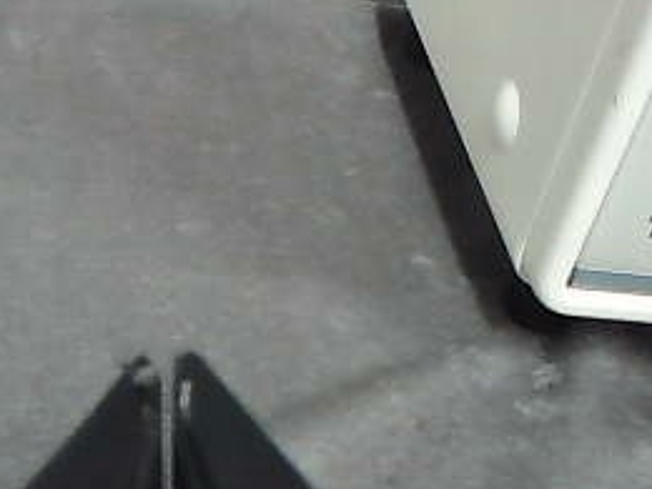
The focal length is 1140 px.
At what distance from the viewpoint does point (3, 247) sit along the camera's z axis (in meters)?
0.309

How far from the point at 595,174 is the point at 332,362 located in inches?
3.23

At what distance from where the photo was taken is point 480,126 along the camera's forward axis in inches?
13.12

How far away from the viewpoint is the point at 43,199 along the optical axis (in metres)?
0.329

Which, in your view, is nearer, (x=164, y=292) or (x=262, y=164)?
(x=164, y=292)

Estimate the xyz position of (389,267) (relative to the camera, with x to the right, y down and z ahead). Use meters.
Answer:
(0.018, 0.006, 0.340)

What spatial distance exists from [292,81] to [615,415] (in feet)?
0.542

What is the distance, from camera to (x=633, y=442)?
307 millimetres

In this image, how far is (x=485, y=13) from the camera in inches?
13.27

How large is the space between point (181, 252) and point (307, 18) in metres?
0.162

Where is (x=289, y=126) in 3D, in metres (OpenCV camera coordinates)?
(-0.012, -0.040, 0.388)

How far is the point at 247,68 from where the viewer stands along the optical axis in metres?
0.413

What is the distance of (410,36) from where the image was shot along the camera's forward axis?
458 mm

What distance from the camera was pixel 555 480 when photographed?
29.1cm

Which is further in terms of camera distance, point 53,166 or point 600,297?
point 53,166

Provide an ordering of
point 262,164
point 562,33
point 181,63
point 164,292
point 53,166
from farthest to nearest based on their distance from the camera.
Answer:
point 181,63, point 262,164, point 53,166, point 164,292, point 562,33

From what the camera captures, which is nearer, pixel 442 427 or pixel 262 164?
pixel 442 427

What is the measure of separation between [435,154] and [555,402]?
0.110m

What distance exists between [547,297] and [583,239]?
19 millimetres

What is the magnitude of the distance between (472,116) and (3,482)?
0.171 m

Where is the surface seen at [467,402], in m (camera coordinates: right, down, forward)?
(0.035, 0.040, 0.305)

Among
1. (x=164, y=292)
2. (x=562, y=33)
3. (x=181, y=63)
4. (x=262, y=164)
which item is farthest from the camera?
(x=181, y=63)

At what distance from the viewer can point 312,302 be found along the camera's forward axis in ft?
1.052
